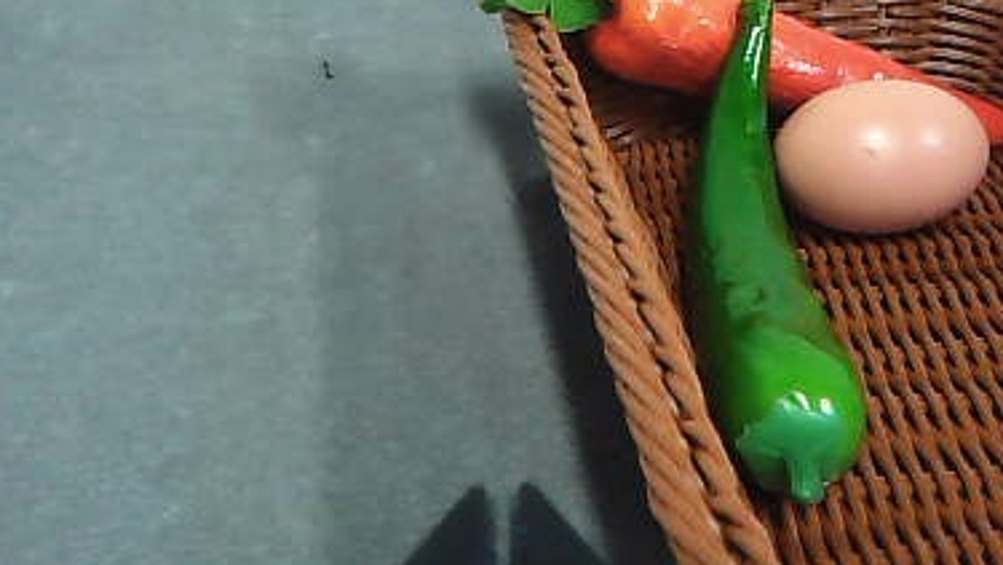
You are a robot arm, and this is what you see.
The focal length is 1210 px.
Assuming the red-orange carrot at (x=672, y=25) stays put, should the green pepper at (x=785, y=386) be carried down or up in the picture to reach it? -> up
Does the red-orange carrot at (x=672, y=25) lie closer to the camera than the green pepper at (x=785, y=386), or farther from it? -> farther
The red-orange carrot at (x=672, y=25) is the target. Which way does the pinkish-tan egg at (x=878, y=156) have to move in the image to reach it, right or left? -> left
